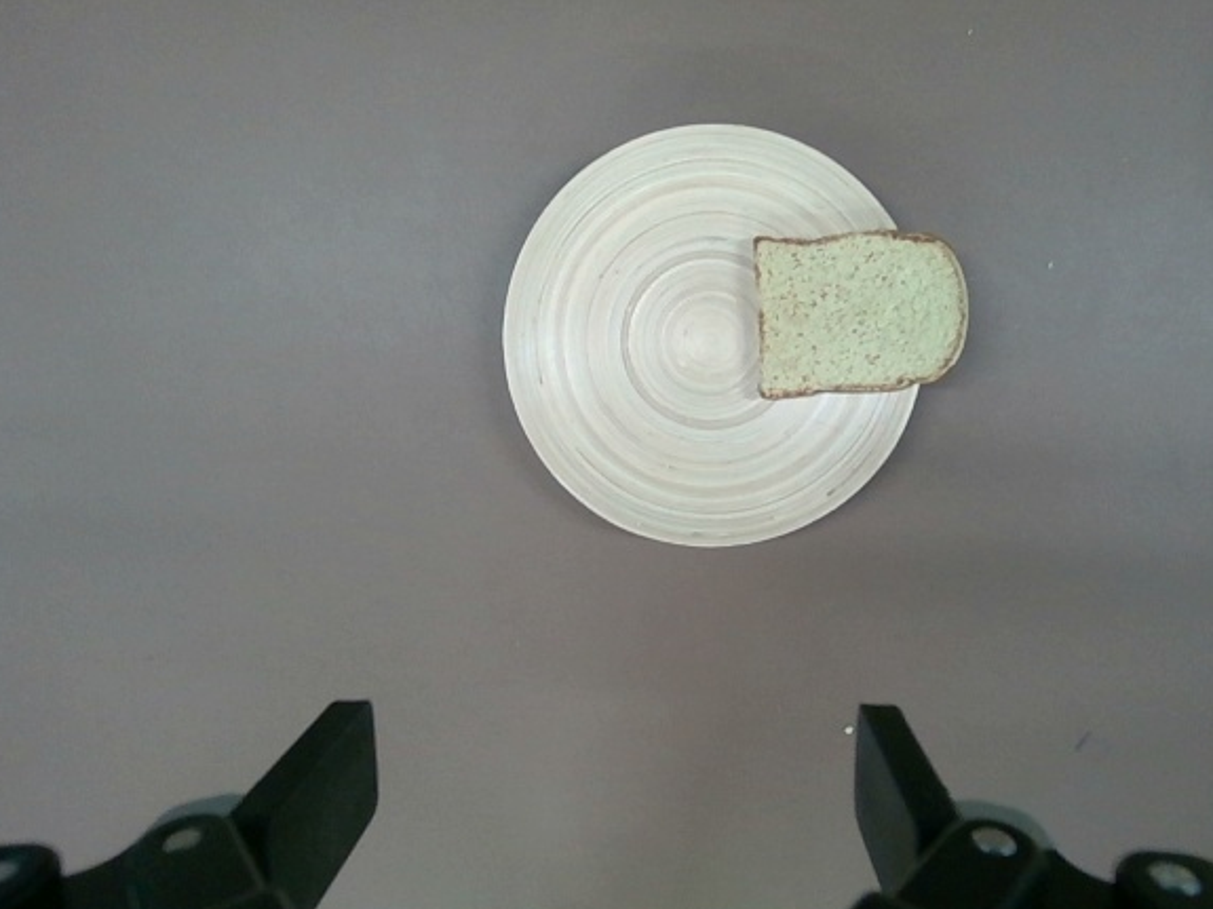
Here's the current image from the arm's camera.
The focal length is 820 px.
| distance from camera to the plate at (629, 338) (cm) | 61.6 |
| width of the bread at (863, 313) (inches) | 5.5 |
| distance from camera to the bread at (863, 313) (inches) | 22.3 |
